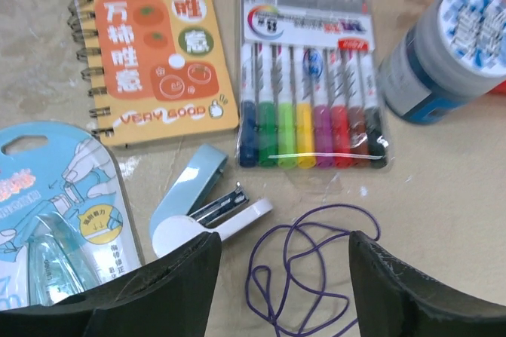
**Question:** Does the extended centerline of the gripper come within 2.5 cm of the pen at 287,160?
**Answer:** Yes.

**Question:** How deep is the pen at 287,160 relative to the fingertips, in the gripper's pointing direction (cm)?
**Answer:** 6.7 cm.

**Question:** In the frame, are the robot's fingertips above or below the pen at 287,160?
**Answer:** Below.

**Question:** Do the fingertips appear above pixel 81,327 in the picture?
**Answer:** Yes.

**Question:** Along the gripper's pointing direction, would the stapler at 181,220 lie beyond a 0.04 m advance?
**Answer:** No.

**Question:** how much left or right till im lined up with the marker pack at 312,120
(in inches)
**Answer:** 0.6 in to the right.

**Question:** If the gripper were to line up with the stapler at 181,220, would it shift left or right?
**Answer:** Left.

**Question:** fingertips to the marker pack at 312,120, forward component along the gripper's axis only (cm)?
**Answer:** 9.2 cm.

